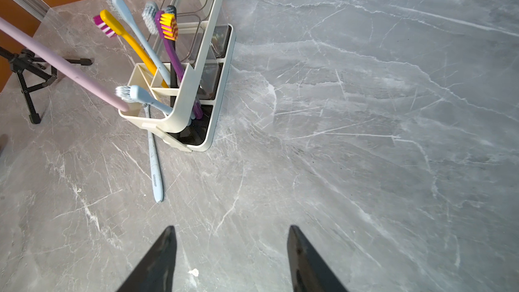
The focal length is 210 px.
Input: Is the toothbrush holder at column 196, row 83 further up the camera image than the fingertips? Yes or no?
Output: Yes.
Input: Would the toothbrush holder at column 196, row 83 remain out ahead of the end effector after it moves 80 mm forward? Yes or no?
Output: Yes
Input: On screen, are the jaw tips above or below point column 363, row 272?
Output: In the picture, the jaw tips are above point column 363, row 272.
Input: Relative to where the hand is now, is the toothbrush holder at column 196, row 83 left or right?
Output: Hmm, left.
